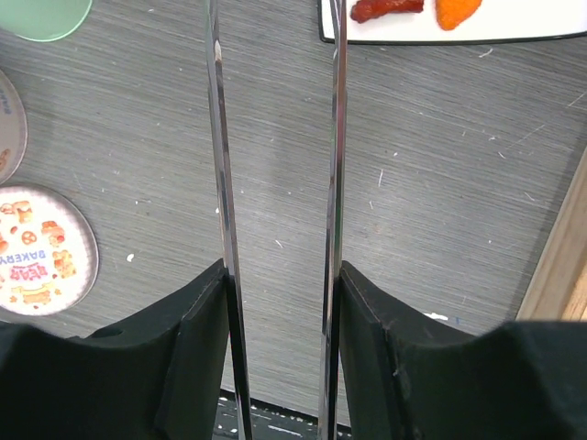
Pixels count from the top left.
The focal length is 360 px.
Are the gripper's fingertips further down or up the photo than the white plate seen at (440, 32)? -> down
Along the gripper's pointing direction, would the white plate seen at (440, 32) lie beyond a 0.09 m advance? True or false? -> true
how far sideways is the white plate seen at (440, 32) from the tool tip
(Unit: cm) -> right 12.6
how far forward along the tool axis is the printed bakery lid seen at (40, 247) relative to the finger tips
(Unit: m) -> 0.123
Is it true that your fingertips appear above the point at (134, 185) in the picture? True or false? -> false
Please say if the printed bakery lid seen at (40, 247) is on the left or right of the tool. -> left
